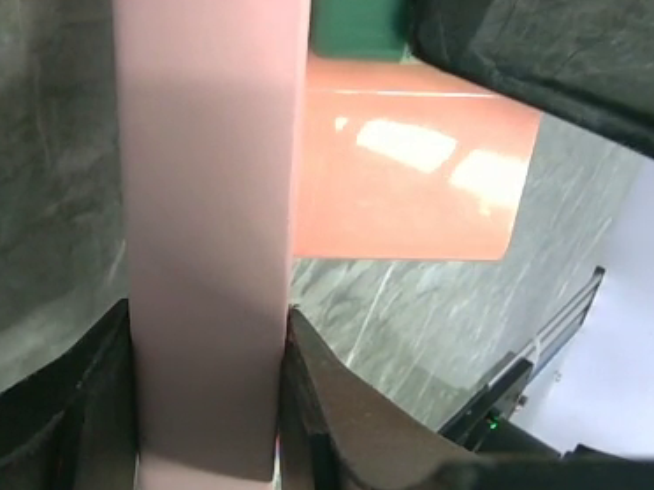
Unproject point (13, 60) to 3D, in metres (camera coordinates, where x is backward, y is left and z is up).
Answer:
(-0.118, 0.056, 0.033)

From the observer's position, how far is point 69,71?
0.421 ft

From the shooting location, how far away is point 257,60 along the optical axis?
9.2 centimetres

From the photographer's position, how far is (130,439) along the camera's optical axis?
11.6 cm

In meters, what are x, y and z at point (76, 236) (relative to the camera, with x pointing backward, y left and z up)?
(-0.148, 0.056, 0.002)

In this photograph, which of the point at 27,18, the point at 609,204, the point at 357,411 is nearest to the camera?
the point at 357,411

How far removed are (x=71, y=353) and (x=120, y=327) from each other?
0.59 inches

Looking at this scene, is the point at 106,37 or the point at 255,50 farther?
the point at 106,37

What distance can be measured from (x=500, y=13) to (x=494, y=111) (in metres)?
0.033

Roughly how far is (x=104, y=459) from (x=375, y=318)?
0.745ft

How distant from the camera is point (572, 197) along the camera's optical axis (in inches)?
19.94

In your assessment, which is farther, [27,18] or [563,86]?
[27,18]

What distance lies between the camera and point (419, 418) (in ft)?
1.478

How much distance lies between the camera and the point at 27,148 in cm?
12.8

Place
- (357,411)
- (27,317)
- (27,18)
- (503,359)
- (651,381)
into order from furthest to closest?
(651,381) > (503,359) > (27,317) > (27,18) > (357,411)

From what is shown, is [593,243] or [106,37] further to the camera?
[593,243]

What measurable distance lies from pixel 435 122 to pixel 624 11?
0.036m

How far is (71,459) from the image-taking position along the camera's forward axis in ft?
0.240

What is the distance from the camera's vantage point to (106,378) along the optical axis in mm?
98

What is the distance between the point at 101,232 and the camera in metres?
0.154

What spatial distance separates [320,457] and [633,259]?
0.731 meters

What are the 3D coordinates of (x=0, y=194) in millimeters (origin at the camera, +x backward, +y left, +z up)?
(-127, 64, 10)

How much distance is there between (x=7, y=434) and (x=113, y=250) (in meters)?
0.088
